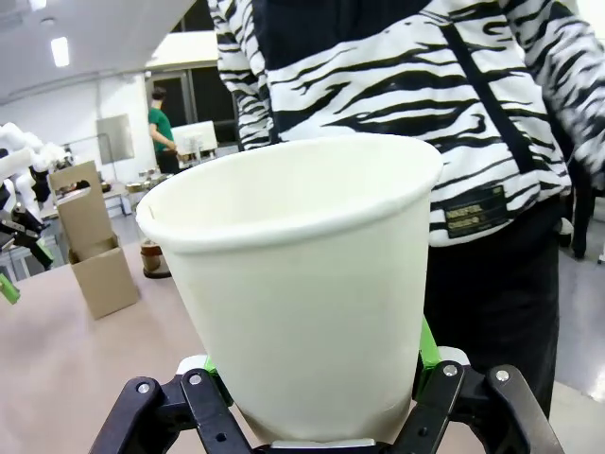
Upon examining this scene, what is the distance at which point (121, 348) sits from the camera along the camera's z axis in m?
0.37

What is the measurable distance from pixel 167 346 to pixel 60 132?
243.94 inches

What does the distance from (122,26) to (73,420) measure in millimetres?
4461

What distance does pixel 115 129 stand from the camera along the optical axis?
5301 mm

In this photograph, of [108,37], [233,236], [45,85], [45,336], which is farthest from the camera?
[45,85]

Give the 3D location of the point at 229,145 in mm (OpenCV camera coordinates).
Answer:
(-1437, -1735, 6471)

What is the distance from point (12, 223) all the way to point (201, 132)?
4.88m

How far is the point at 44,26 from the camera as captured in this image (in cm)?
232.1

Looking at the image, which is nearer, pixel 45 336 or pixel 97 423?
pixel 97 423

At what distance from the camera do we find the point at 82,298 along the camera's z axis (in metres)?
0.52

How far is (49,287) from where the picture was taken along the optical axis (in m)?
0.58

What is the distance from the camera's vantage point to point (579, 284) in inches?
66.76

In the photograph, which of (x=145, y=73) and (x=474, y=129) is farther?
(x=145, y=73)

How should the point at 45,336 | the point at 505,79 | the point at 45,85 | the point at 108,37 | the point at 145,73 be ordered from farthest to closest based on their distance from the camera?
the point at 145,73
the point at 45,85
the point at 108,37
the point at 45,336
the point at 505,79

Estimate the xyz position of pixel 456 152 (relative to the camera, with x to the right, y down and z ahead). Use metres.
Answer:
(0.133, -0.071, 0.275)

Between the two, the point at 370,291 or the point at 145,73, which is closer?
the point at 370,291

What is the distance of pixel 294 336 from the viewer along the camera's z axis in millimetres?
80

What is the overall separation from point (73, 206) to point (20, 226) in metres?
0.11

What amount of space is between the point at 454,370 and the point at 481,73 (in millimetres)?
265

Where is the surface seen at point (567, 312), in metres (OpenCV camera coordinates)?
(1.469, 0.434, 1.474)

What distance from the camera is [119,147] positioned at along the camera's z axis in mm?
5422

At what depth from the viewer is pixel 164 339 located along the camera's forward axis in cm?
38.3

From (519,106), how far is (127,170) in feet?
20.96
